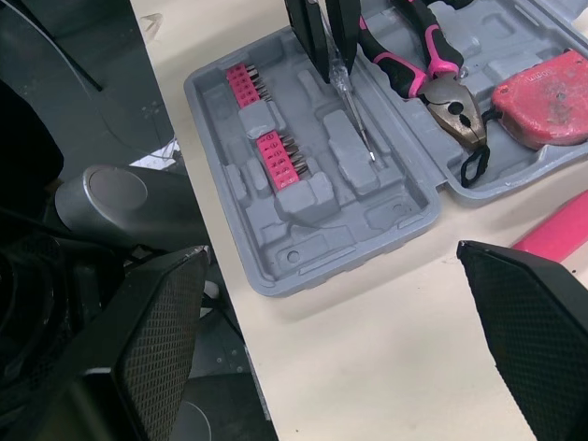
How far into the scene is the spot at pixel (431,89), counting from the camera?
Roughly 239 mm.
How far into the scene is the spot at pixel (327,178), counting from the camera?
Roughly 232 mm.
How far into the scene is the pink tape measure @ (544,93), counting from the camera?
Roughly 215 mm.
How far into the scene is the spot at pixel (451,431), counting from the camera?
Roughly 176 mm.
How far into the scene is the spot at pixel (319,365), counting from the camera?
Roughly 202 mm.
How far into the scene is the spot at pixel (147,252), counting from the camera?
Roughly 402 mm.
